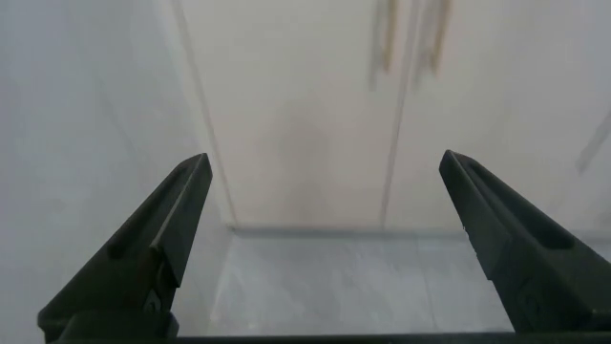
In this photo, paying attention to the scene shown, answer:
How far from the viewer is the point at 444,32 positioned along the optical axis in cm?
52.0

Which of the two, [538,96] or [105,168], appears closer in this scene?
[105,168]

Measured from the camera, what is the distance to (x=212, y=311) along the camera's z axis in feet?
2.642

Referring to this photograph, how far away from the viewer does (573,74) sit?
0.552 m

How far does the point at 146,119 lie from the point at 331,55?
351 millimetres

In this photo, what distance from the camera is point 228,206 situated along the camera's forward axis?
2.729 feet

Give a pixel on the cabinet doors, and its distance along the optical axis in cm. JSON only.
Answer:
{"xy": [315, 105], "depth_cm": 62.3}

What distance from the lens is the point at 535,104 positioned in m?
0.593

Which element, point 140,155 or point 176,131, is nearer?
point 140,155

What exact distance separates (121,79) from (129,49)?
2.19 inches

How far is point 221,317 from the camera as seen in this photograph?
799mm

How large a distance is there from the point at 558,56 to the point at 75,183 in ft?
2.582

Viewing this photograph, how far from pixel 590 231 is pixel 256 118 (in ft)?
3.019

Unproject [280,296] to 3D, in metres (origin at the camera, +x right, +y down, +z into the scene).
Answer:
(-0.067, 0.326, 0.836)

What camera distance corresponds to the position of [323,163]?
2.353ft

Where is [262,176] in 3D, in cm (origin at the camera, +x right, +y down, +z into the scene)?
(-10.4, 0.0, 75.6)

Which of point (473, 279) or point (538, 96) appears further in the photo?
point (473, 279)

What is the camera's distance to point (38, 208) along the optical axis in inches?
13.81
